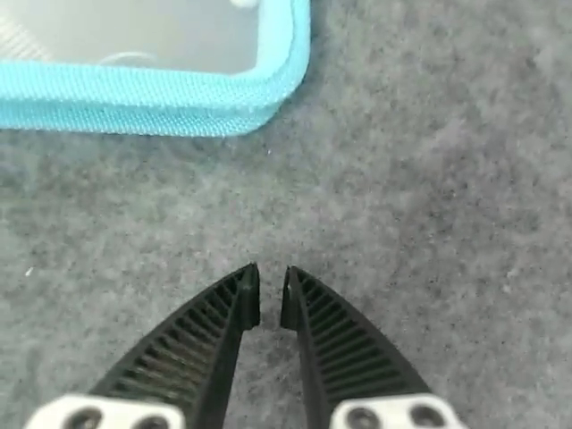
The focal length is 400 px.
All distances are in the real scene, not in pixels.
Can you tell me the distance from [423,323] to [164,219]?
9.6cm

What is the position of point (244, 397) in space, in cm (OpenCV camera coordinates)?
(-1.7, 6.0, 13.2)

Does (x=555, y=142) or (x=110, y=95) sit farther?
(x=555, y=142)

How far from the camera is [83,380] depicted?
12.6 cm

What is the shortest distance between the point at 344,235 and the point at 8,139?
0.112 metres

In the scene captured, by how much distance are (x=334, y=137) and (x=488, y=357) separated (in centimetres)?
9.6

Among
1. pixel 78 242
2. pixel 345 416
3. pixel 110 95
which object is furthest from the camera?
pixel 78 242

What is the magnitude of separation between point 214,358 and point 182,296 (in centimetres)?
4.5

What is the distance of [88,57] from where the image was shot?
0.131m

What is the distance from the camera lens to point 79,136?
0.425ft

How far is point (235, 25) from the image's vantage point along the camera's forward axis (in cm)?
13.9

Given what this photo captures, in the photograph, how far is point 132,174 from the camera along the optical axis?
131 mm

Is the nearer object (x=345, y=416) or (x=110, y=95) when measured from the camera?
(x=345, y=416)

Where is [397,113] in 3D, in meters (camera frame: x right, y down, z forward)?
(0.037, -0.037, 0.146)

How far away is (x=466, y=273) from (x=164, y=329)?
105 millimetres

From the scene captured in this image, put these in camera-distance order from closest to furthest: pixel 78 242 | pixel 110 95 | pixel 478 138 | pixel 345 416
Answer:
pixel 345 416 → pixel 110 95 → pixel 78 242 → pixel 478 138

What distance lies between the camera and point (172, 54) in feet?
0.444

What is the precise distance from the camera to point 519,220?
0.492 feet

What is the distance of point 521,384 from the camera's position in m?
0.147

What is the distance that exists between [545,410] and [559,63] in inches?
5.18

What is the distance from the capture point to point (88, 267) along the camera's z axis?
5.04 inches

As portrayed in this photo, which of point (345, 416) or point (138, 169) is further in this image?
point (138, 169)

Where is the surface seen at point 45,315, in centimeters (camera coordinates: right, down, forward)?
(-7.8, 3.1, 12.5)
